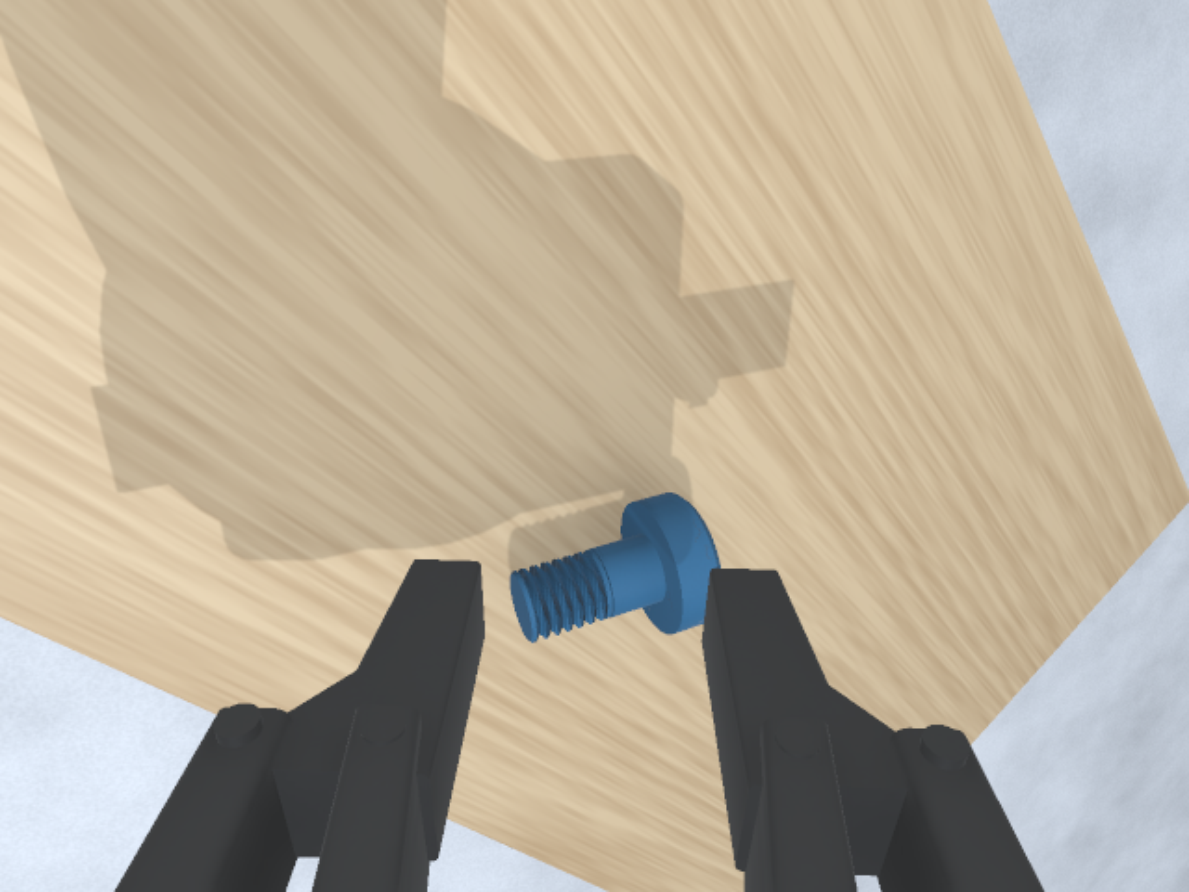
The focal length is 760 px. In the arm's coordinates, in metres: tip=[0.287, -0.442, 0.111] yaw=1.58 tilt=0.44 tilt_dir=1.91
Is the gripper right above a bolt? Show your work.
Bolt: pixel (625, 575)
Going straight down, the gripper lands at: (485, 458)
Error right in the picture ≈ 0.024 m
Error up in the picture ≈ -0.021 m
Picture right, in the arm's axes = (cos(yaw), sin(yaw)) = (cos(1.58), sin(1.58)) = (-0.009, 1.000)
Picture up, in the arm's axes = (-sin(yaw), cos(yaw)) = (-1.000, -0.009)
Move = error right × picture right + error up × picture up = 0.024 × (-0.009, 1.000) + (-0.021) × (-1.000, -0.009) = (0.021, 0.024) m
Goal = tip + move = (0.287, -0.442) + (0.021, 0.024) = (0.308, -0.418) m
Length of the move = √(0.021² + 0.024²) = 0.032 m
Lined up (within 0.02 m)? 0.032 ≥ 0.02, so no
